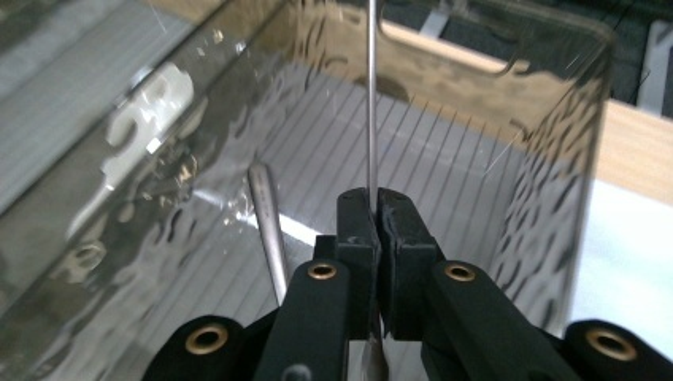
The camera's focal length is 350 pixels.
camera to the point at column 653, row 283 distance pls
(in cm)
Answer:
18.1
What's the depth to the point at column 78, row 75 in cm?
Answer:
24.1
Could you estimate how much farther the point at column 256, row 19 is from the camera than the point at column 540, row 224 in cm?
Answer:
2.5
